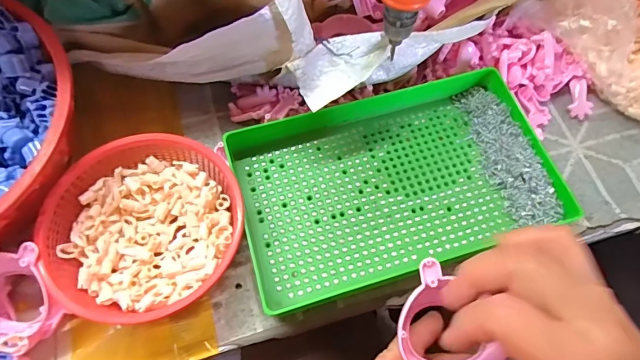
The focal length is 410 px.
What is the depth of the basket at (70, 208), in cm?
31.0
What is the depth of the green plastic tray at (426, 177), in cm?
33.7
